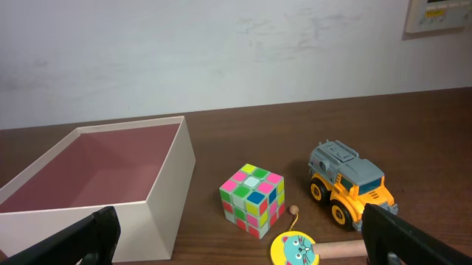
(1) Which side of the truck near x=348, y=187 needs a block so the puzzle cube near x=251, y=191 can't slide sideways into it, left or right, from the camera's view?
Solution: left
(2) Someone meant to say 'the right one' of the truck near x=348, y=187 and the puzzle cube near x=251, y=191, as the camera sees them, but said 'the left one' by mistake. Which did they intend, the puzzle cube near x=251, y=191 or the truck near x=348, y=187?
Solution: the truck
